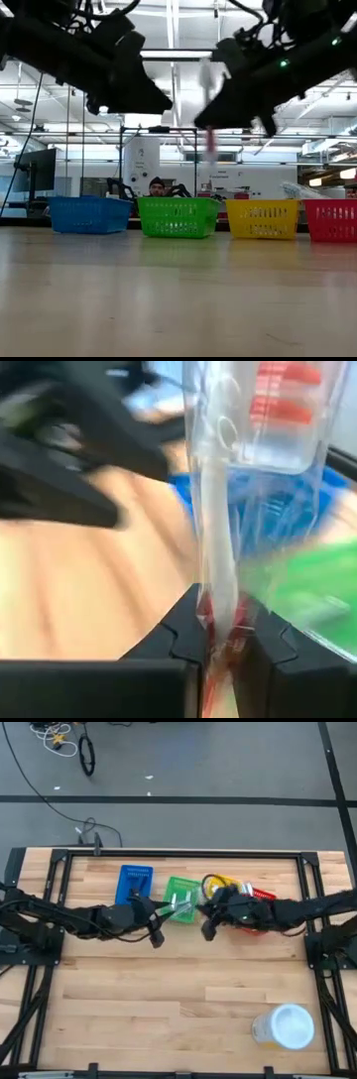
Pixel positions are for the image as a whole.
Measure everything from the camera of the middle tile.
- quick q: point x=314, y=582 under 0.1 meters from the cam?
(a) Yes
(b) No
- b
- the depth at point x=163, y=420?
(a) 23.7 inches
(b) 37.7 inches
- a
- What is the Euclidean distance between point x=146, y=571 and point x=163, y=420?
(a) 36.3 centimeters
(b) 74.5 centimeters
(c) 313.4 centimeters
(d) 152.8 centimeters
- a
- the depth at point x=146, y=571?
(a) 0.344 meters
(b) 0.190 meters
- a
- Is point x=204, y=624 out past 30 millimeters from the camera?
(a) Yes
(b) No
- a
